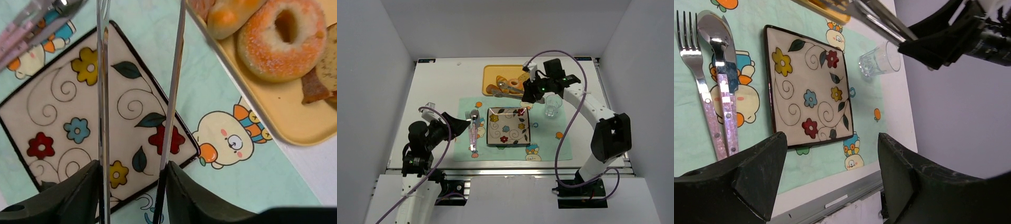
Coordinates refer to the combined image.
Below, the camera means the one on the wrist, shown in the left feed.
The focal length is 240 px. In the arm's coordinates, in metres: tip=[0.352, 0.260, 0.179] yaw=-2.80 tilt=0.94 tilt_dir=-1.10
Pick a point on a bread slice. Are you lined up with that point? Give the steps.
Bread slice: pixel (326, 63)
Going straight down, the gripper lands at: (159, 158)
Error right in the picture: about 0.179 m
Error up in the picture: about 0.103 m
Picture right, in the arm's axes = (cos(yaw), sin(yaw)) = (cos(-2.80), sin(-2.80)) = (-0.942, -0.335)
Picture up, in the arm's axes = (-sin(yaw), cos(yaw)) = (0.335, -0.942)
Move = error right * picture right + error up * picture up = 0.179 * (-0.942, -0.335) + 0.103 * (0.335, -0.942) = (-0.134, -0.157) m
Goal = tip + move = (0.352, 0.260) + (-0.134, -0.157) = (0.218, 0.103) m
Length of the move = sqrt((-0.134)^2 + (-0.157)^2) = 0.206 m
Lined up (within 0.02 m)? 0.206 >= 0.02, so no
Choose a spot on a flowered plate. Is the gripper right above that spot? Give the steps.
Flowered plate: pixel (58, 106)
Going straight down, the gripper lands at: (159, 158)
Error right in the picture: about -0.139 m
Error up in the picture: about 0.069 m
Picture right, in the arm's axes = (cos(yaw), sin(yaw)) = (cos(-2.80), sin(-2.80)) = (-0.942, -0.335)
Picture up, in the arm's axes = (-sin(yaw), cos(yaw)) = (0.335, -0.942)
Move = error right * picture right + error up * picture up = -0.139 * (-0.942, -0.335) + 0.069 * (0.335, -0.942) = (0.154, -0.018) m
Goal = tip + move = (0.352, 0.260) + (0.154, -0.018) = (0.506, 0.242) m
Length of the move = sqrt(0.154^2 + (-0.018)^2) = 0.155 m
Lined up (within 0.02 m)? 0.155 >= 0.02, so no
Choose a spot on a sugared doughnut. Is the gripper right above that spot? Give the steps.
Sugared doughnut: pixel (281, 28)
Going straight down, the gripper lands at: (159, 158)
Error right in the picture: about 0.136 m
Error up in the picture: about 0.143 m
Picture right, in the arm's axes = (cos(yaw), sin(yaw)) = (cos(-2.80), sin(-2.80)) = (-0.942, -0.335)
Picture up, in the arm's axes = (-sin(yaw), cos(yaw)) = (0.335, -0.942)
Move = error right * picture right + error up * picture up = 0.136 * (-0.942, -0.335) + 0.143 * (0.335, -0.942) = (-0.080, -0.180) m
Goal = tip + move = (0.352, 0.260) + (-0.080, -0.180) = (0.272, 0.080) m
Length of the move = sqrt((-0.080)^2 + (-0.180)^2) = 0.197 m
Lined up (within 0.02 m)? 0.197 >= 0.02, so no
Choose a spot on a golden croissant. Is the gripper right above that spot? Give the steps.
Golden croissant: pixel (234, 8)
Going straight down, the gripper lands at: (159, 158)
Error right in the picture: about 0.083 m
Error up in the picture: about 0.157 m
Picture right, in the arm's axes = (cos(yaw), sin(yaw)) = (cos(-2.80), sin(-2.80)) = (-0.942, -0.335)
Picture up, in the arm's axes = (-sin(yaw), cos(yaw)) = (0.335, -0.942)
Move = error right * picture right + error up * picture up = 0.083 * (-0.942, -0.335) + 0.157 * (0.335, -0.942) = (-0.026, -0.176) m
Goal = tip + move = (0.352, 0.260) + (-0.026, -0.176) = (0.326, 0.084) m
Length of the move = sqrt((-0.026)^2 + (-0.176)^2) = 0.178 m
Lined up (within 0.02 m)? 0.178 >= 0.02, so no
